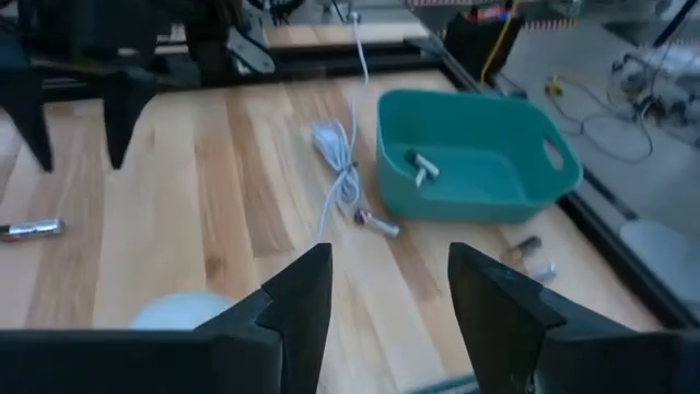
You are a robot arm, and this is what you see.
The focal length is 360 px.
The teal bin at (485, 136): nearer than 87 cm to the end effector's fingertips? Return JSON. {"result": true}
